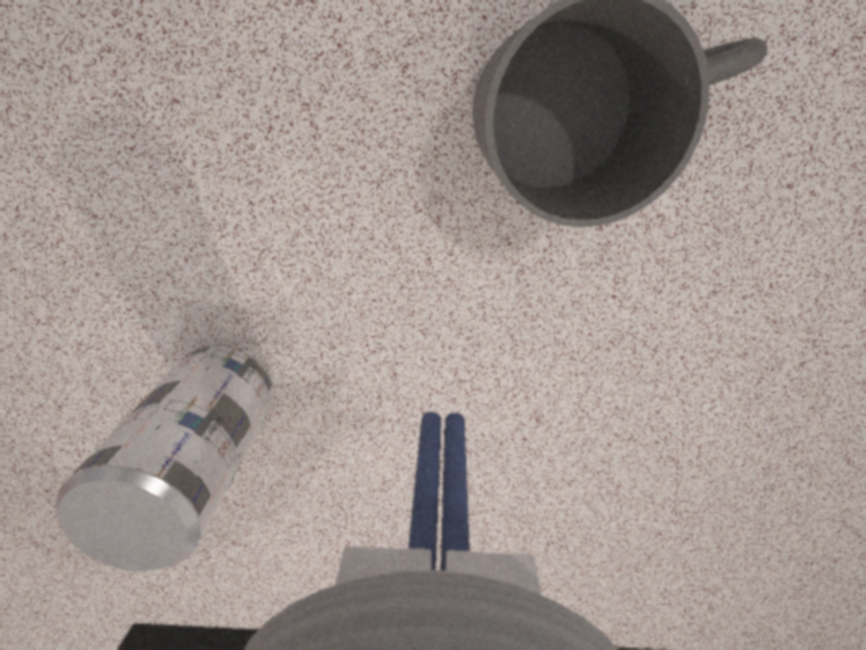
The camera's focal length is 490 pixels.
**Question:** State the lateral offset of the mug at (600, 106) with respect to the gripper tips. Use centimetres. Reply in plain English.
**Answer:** Lining my fingers up with the mug at (600, 106) takes a sideways move of 7.8cm to the right.

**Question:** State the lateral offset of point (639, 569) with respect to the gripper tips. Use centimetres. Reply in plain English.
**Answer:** Lining my fingers up with point (639, 569) takes a sideways move of 16.4cm to the right.

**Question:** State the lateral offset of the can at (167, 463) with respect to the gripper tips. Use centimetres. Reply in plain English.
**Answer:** Lining my fingers up with the can at (167, 463) takes a sideways move of 12.8cm to the left.

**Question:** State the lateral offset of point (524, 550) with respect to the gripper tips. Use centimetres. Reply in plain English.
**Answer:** Lining my fingers up with point (524, 550) takes a sideways move of 6.6cm to the right.

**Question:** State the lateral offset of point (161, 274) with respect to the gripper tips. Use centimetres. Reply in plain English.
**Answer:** Lining my fingers up with point (161, 274) takes a sideways move of 17.7cm to the left.

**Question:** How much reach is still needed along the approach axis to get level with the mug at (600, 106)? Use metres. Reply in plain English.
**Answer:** The remaining forward travel before the fingers are even with the mug at (600, 106) is 0.169m.

